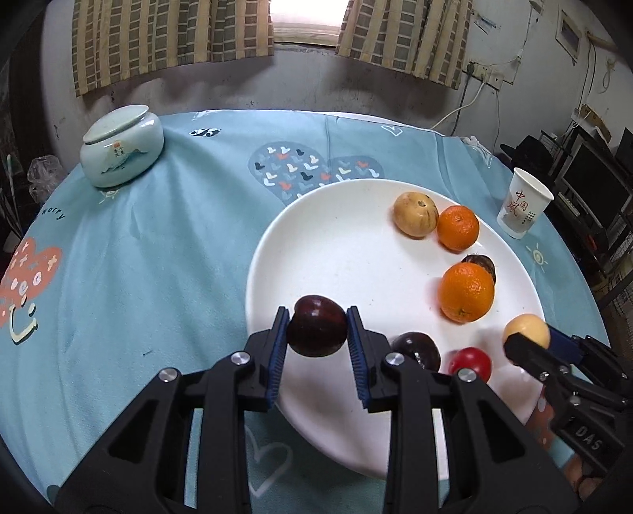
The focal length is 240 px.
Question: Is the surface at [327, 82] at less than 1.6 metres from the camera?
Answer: Yes

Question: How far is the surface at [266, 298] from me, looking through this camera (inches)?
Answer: Approx. 5.6 inches

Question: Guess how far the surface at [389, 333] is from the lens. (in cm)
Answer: Approx. 16.0 centimetres

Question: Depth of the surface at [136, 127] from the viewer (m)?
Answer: Approx. 0.218 metres

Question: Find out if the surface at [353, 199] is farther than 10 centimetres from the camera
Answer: Yes

